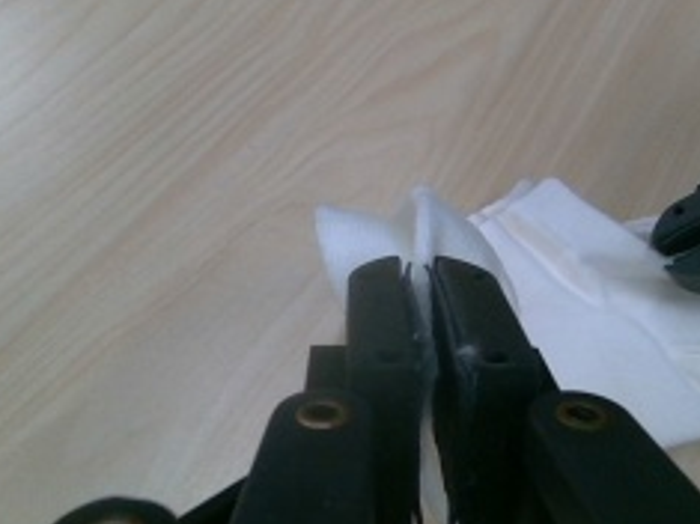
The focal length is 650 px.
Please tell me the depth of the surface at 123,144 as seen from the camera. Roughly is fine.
0.23 meters

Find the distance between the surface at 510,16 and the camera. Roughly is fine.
0.27 meters

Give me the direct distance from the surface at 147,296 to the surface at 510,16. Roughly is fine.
0.19 meters

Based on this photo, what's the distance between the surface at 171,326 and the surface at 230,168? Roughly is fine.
0.06 meters

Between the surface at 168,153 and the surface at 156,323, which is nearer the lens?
the surface at 156,323

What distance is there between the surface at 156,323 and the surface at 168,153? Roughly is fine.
0.06 meters

